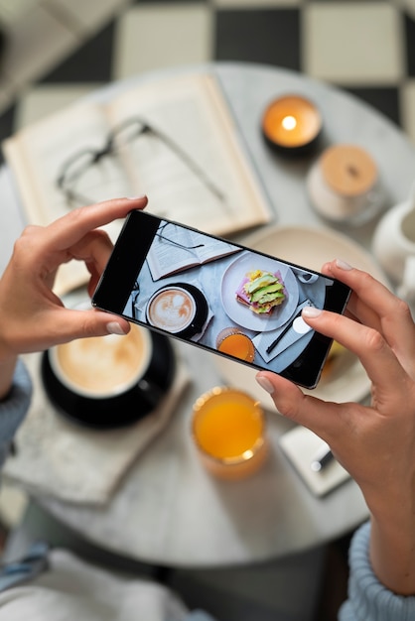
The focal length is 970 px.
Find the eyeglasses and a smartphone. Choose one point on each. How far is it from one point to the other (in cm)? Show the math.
Eyeglasses: pixel (112, 151), depth ≈ 99.5 cm
Smartphone: pixel (219, 297), depth ≈ 75.5 cm
Difference across the image ≈ 18.6 cm
Depth difference = 99.5 - 75.5 = 24.0 cm
Total distance = √(difference across the image² + depth difference²) = √(18.6² + 24.0²) = 30.4 cm
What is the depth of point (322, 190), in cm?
95.4
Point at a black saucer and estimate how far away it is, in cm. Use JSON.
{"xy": [118, 403], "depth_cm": 90.2}
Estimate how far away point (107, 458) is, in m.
0.902
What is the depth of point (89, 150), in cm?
99.4
